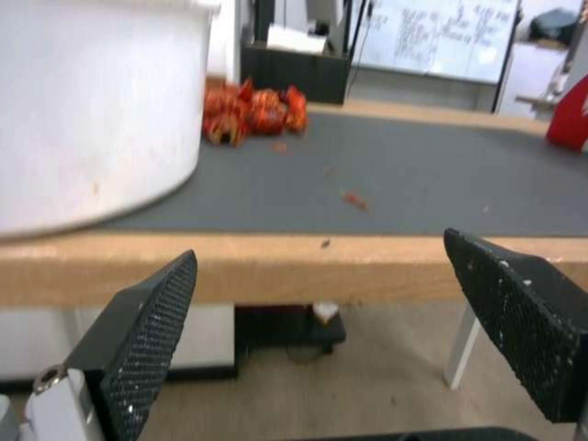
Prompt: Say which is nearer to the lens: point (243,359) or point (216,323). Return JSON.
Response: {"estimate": "point (216,323)"}

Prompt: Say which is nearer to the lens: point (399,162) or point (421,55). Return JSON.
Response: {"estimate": "point (399,162)"}

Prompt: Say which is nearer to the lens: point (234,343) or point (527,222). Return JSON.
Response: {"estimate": "point (527,222)"}

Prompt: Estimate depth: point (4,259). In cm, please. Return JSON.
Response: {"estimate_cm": 13.8}

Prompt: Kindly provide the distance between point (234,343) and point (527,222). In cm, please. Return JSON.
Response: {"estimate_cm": 93.6}

